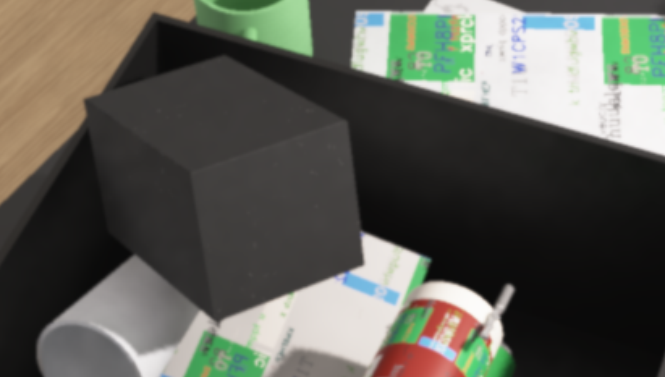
Input: From the camera, how far is the cup @ (131, 324), in meters?
Output: 0.981
Input: Distance of the spot at pixel (20, 253) from the lens, in meters?
Output: 1.018
Input: What's the range from the camera to the box @ (227, 185), in meters?
Output: 0.927
Input: Say which is nearer to the lens: the spot at pixel (63, 287) or the spot at pixel (484, 84).
Output: spot at pixel (63, 287)
